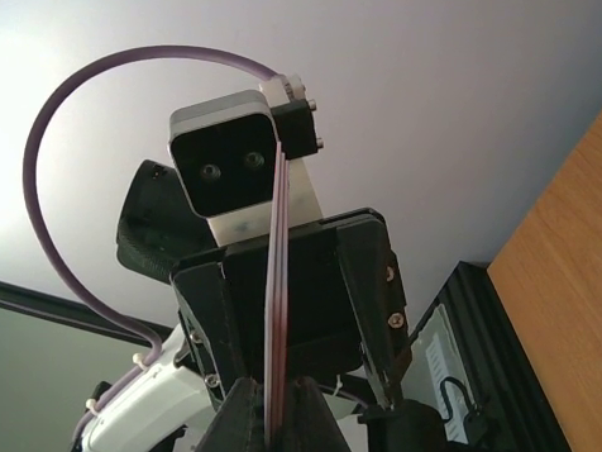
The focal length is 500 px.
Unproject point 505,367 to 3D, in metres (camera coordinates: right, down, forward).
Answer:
(0.220, 0.153, 0.545)

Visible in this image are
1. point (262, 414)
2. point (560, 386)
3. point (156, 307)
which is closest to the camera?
point (262, 414)

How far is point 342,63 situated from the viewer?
0.566m

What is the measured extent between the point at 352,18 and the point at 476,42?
0.139 metres

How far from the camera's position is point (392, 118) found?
603 mm

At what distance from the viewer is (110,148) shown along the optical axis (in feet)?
2.013

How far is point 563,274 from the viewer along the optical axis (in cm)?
49.6

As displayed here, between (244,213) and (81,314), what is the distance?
659 mm

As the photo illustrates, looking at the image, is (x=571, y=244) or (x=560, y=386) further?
(x=571, y=244)

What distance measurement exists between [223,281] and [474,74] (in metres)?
0.477

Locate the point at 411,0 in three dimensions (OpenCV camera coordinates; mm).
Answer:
(116, -238, 528)

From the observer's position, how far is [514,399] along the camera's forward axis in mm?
512

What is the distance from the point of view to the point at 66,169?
63.2cm

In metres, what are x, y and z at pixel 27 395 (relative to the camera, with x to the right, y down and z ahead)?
(-0.524, 0.325, 0.910)

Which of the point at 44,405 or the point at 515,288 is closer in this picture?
the point at 515,288

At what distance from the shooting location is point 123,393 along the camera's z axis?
0.393 m

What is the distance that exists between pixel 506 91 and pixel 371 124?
15.7cm

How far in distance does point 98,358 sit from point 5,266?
0.730ft

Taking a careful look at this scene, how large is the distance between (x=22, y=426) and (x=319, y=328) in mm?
1035

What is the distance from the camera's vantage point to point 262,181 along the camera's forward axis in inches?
8.03

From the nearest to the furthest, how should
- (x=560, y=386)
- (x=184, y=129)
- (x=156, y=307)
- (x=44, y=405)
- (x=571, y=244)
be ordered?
(x=184, y=129) < (x=560, y=386) < (x=571, y=244) < (x=156, y=307) < (x=44, y=405)

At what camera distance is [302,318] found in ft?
0.641

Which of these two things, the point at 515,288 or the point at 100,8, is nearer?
the point at 100,8
